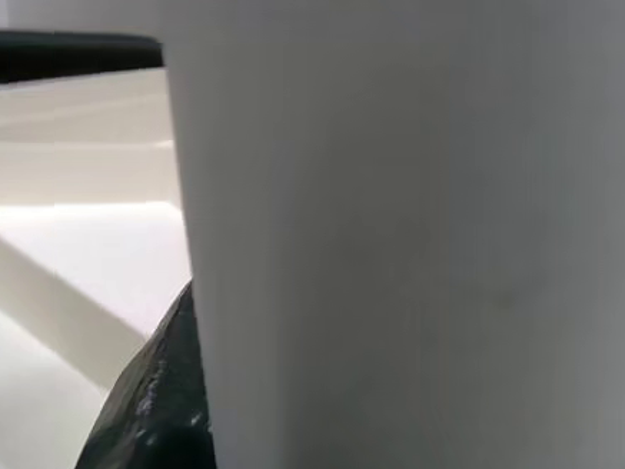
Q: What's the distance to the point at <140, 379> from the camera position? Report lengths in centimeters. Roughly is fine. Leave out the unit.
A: 6
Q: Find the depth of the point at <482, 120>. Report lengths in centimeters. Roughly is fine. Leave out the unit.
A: 5
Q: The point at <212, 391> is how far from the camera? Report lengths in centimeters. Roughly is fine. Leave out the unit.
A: 6
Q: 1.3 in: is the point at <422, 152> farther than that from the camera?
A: yes
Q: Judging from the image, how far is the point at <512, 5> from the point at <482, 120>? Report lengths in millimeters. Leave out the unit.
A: 9
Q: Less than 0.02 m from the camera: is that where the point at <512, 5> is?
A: no
